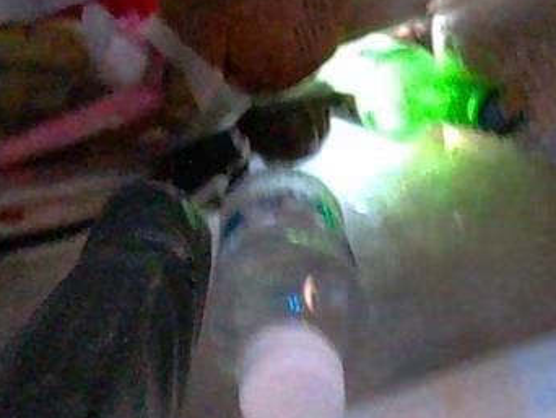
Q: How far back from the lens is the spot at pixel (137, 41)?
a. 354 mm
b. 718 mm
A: a.
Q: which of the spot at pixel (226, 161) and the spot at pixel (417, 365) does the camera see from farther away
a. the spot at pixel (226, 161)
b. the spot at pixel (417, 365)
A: a.
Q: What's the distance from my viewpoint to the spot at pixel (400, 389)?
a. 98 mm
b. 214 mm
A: b.
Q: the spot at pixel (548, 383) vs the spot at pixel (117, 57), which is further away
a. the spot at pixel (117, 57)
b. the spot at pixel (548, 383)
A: a.
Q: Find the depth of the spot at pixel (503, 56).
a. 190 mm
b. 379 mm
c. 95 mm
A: b.
